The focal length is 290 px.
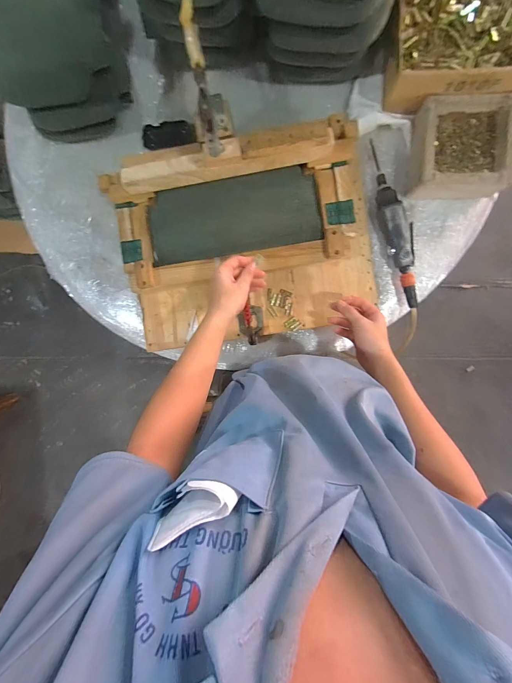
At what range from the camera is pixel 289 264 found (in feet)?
1.992

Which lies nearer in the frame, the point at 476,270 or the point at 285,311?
the point at 285,311

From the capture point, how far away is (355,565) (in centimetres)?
17.7

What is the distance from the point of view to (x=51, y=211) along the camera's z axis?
0.699 meters

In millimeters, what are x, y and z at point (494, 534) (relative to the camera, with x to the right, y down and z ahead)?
(183, 148, 227)

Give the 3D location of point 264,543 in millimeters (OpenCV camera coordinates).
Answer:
(5, 127, 185)

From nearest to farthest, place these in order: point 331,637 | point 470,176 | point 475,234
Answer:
point 331,637 < point 470,176 < point 475,234

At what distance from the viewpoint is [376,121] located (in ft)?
1.925

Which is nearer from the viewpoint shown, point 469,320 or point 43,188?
point 43,188

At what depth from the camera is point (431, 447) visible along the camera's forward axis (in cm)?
42.3

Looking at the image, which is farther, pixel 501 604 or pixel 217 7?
pixel 217 7

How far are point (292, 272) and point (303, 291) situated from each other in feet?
0.162

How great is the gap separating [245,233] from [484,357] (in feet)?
4.536

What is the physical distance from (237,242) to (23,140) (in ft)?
1.940

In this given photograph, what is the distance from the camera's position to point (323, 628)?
0.510ft

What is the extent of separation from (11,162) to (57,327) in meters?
1.105

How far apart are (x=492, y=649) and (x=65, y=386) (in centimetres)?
187.2

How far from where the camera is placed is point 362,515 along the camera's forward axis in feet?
0.664

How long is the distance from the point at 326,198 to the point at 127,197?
42.6cm

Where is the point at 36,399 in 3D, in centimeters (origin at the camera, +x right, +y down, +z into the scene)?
(-120.7, 31.8, 158.8)

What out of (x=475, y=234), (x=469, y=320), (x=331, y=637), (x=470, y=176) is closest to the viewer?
(x=331, y=637)

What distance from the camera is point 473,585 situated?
0.175 m

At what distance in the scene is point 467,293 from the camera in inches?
52.18
